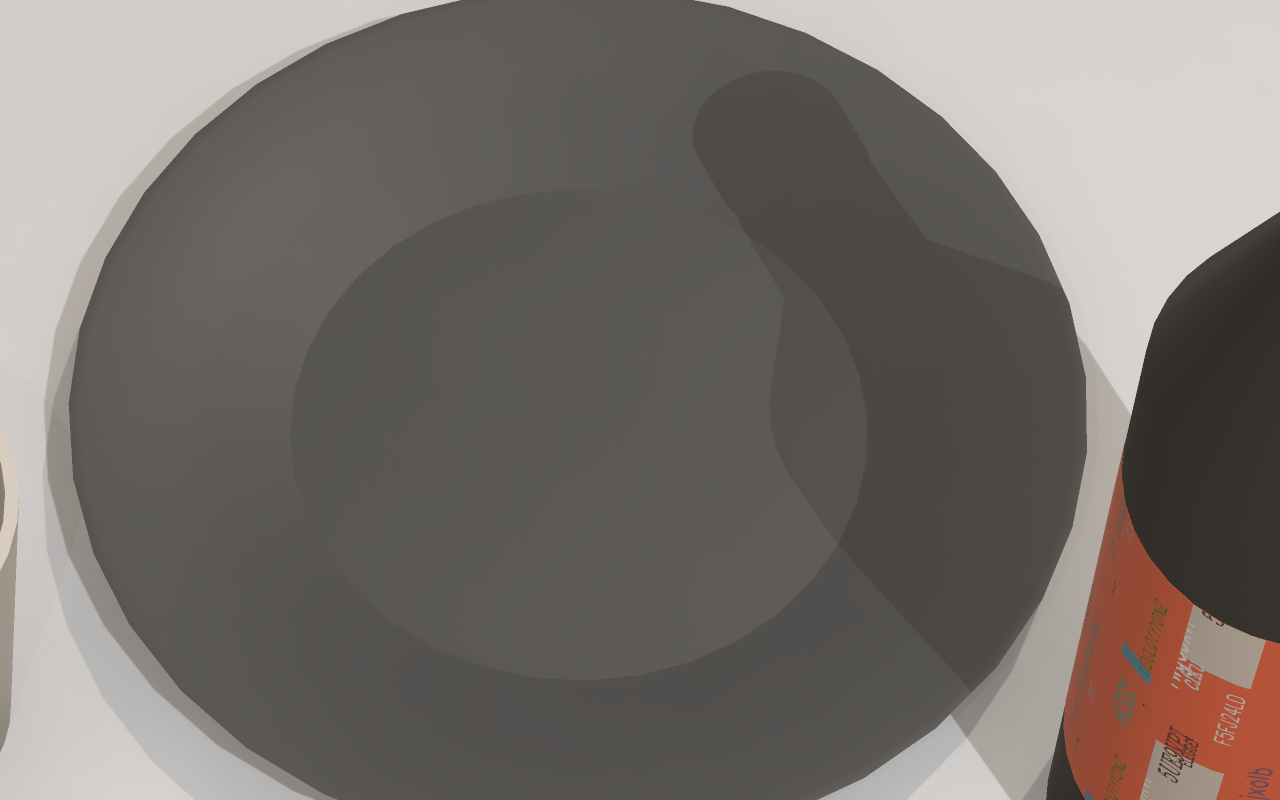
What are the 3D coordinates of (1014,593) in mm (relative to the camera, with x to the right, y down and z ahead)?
(88, 46, 922)

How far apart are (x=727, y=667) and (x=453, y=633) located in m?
0.066

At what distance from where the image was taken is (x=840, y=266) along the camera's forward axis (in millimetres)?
986

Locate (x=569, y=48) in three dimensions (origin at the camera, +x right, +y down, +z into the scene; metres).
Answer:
(-0.018, -0.091, 1.010)

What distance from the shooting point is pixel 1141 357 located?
98.1 cm

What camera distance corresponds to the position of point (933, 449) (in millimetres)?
955

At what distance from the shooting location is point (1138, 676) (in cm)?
81.0

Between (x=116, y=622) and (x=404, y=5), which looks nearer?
(x=116, y=622)

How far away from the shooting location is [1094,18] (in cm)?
103.7

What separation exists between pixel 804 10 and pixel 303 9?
0.435 feet

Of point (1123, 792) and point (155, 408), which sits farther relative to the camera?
point (155, 408)

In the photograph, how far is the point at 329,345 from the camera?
974 mm

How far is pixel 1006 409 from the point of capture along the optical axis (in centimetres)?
95.4

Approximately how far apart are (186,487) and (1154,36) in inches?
11.30

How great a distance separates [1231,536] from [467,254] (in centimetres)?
29.7

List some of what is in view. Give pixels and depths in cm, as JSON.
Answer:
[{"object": "plate", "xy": [578, 410], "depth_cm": 96.5}]

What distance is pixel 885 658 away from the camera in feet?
3.013

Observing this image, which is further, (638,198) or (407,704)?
(638,198)
